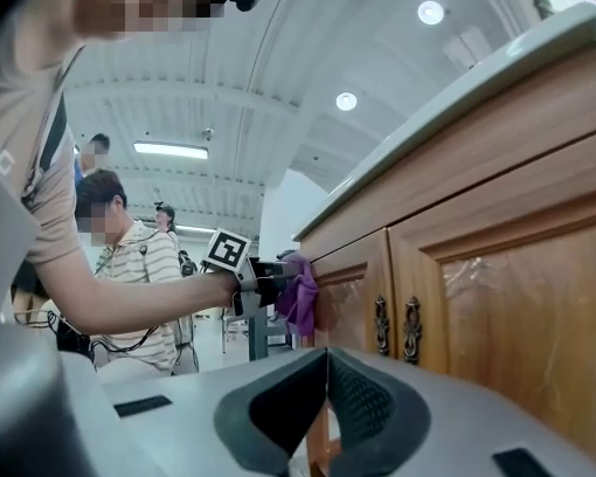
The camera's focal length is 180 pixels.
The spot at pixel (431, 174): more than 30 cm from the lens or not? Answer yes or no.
no
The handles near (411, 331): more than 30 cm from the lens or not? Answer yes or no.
no
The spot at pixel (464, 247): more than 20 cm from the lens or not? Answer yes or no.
no
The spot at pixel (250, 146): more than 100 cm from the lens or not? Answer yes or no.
yes
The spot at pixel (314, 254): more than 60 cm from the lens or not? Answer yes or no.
no
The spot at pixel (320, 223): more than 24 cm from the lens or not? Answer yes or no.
yes
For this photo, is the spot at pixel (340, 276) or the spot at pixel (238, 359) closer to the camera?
That would be the spot at pixel (340, 276).
